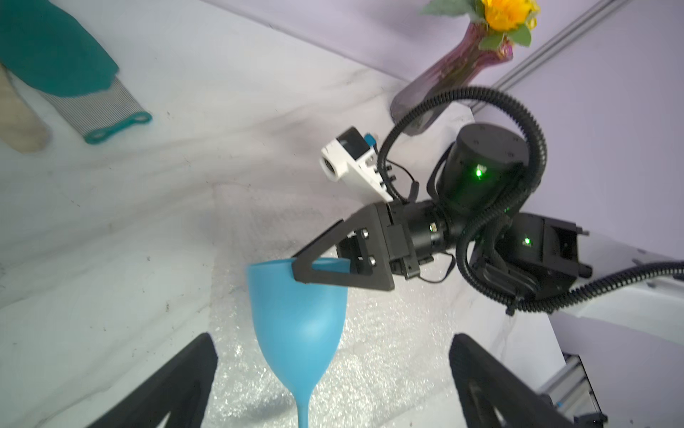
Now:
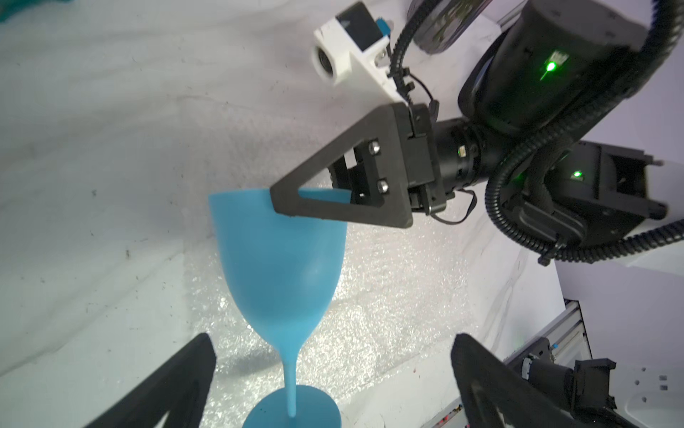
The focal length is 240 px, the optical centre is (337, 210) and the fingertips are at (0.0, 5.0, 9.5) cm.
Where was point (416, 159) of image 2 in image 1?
[394, 240]
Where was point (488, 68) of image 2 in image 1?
[443, 168]
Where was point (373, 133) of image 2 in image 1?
[362, 224]
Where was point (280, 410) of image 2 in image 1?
out of view
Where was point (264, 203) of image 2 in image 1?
[287, 274]
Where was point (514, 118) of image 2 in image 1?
[465, 203]
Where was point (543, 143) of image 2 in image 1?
[487, 221]
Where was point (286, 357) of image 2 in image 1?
[299, 399]
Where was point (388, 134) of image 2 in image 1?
[373, 224]
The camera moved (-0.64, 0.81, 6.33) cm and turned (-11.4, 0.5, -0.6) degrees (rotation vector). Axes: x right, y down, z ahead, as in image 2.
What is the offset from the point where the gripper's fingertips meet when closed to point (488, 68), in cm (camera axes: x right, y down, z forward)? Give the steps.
Match in image 1: (443, 168)
Lens distortion: small, but non-square pixels can throw off triangulation
Depth by eye ≈ 15.8 cm
Right of the camera ≈ 9.9 cm
Down from the camera ≈ -8.8 cm
From the fingertips = (right, down, depth) − fingertips = (9.9, -8.8, 15.8) − (0.0, 5.0, 9.5) = (9.9, -13.8, 6.3) cm
Would closing now pinch that exact spot? no
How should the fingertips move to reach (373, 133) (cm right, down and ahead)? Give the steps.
Match in image 1: (362, 224)
Lens distortion: small, but non-square pixels can throw off triangulation
Depth by eye ≈ 13.1 cm
Right of the camera ≈ 1.9 cm
Down from the camera ≈ -3.9 cm
From the fingertips = (right, down, depth) − fingertips = (1.9, -3.9, 13.1) − (0.0, 5.0, 9.5) = (1.9, -8.9, 3.6) cm
Would closing now pinch that exact spot? no
